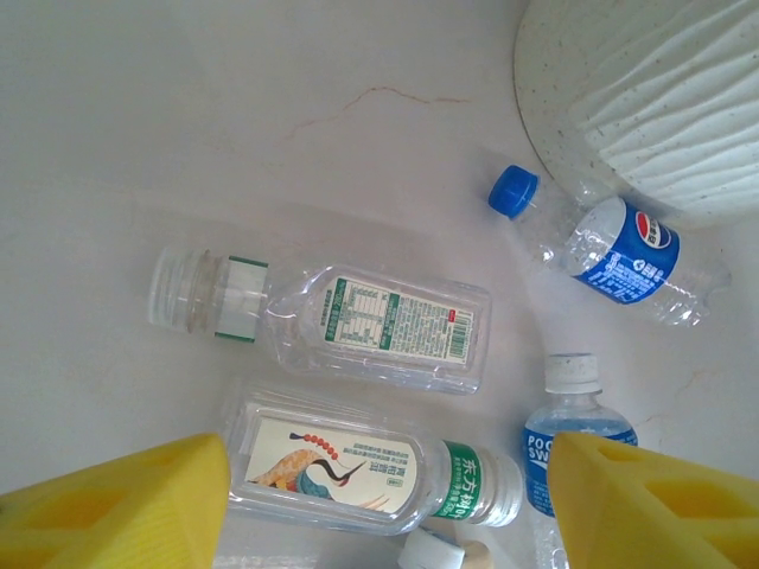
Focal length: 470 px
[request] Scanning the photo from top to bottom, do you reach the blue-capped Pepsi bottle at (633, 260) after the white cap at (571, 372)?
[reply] No
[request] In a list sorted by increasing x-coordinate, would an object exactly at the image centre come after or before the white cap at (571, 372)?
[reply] Before
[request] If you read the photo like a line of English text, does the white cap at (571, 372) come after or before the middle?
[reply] After
